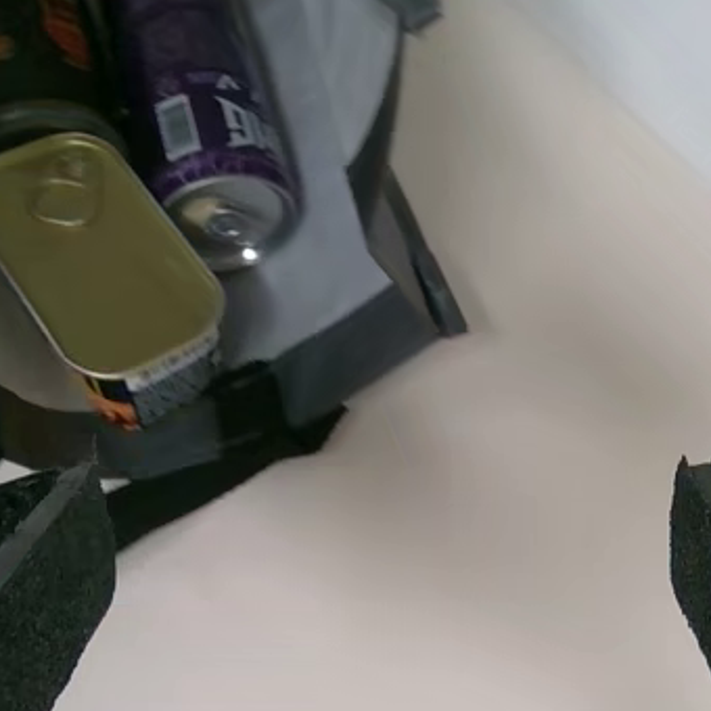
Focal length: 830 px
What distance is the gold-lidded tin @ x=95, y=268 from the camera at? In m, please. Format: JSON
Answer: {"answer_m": 0.277}
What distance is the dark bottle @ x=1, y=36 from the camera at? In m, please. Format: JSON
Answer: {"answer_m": 0.290}
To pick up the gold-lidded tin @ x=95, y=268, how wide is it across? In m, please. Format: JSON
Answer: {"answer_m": 0.057}
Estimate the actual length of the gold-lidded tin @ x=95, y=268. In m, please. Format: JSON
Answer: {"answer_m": 0.103}
